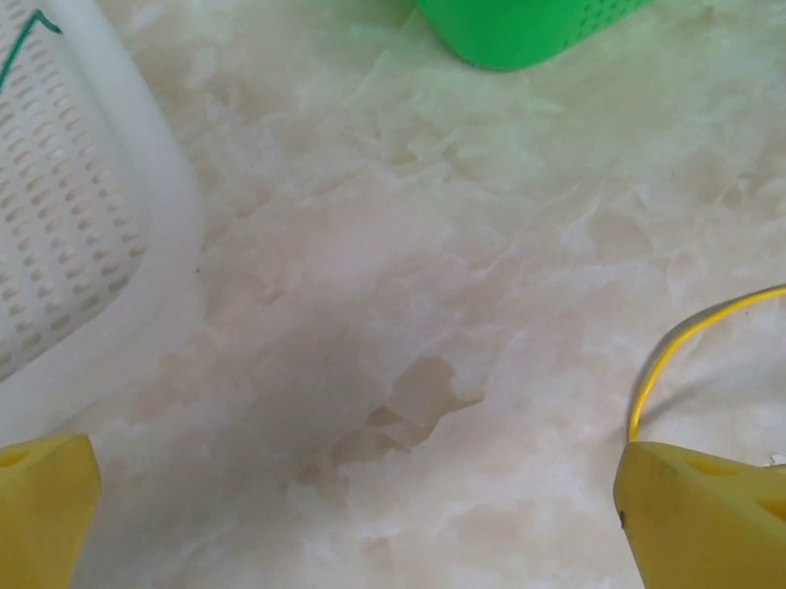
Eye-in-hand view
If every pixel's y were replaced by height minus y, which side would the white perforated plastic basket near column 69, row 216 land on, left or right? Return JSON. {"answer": "left"}
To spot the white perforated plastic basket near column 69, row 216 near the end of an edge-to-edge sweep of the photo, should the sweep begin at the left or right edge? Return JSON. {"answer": "right"}
